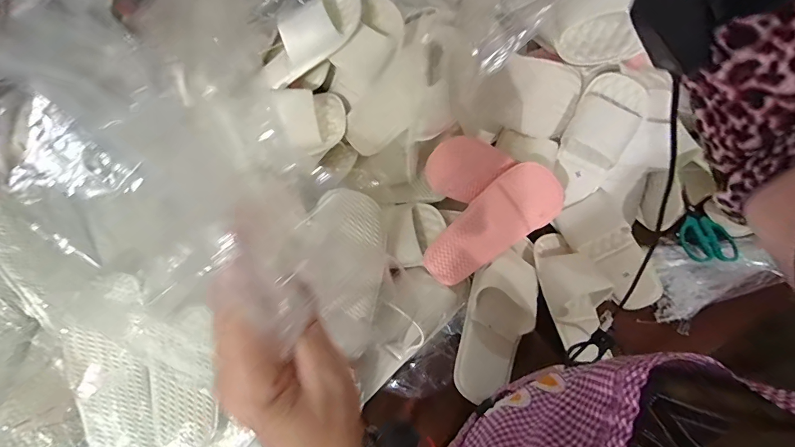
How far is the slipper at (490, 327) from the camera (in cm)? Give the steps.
Opposite edges: (512, 249), (479, 404)
Real size parallel to the image plane ~ 23.4 cm
Size in pixels = sqrt((512 - 479)**2 + (404 - 249)**2) = 158 px
Focal length ~ 390 px
Distance = focal length * real size / size in pixels = 390 * 23.4 / 158 = 57.8 cm
